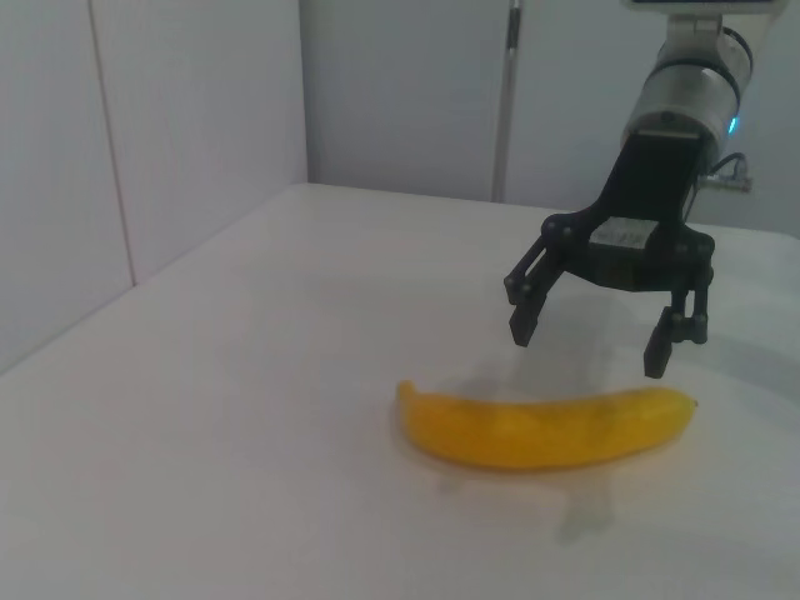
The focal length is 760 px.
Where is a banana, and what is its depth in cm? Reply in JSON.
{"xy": [544, 429], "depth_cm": 43.1}
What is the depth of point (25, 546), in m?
0.38
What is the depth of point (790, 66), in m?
0.75
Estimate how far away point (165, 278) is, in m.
0.67
